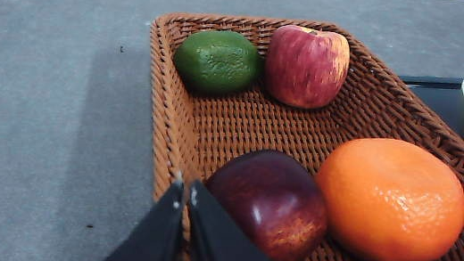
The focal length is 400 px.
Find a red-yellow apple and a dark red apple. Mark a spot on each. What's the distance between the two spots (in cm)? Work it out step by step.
Red-yellow apple: pixel (307, 65), depth ≈ 33.2 cm
Dark red apple: pixel (273, 204), depth ≈ 19.3 cm
Offset across the image ≈ 9.5 cm
Depth offset = 33.2 - 19.3 = 13.9 cm
Total distance = √(offset across the image² + depth offset²) = √(9.5² + 13.9²) = 16.8 cm
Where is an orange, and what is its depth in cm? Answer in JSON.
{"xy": [391, 199], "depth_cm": 20.7}
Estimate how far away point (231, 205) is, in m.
0.196
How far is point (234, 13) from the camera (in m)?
0.590
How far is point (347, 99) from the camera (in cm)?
35.9
